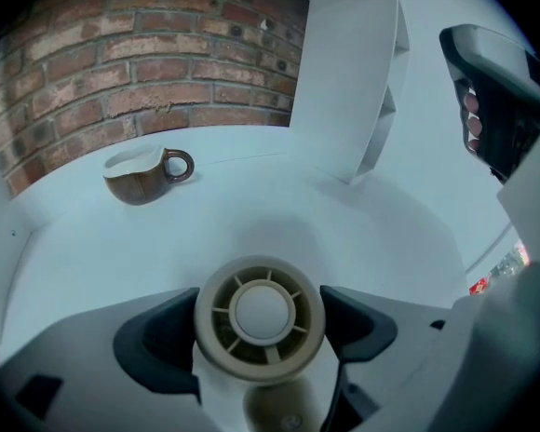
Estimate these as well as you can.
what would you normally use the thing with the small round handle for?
it's normally used for holding or pouring liquids like milk or cream.
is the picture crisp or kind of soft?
kind of soft and hazy
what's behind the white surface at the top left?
a brick wall
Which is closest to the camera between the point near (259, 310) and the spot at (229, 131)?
the point near (259, 310)
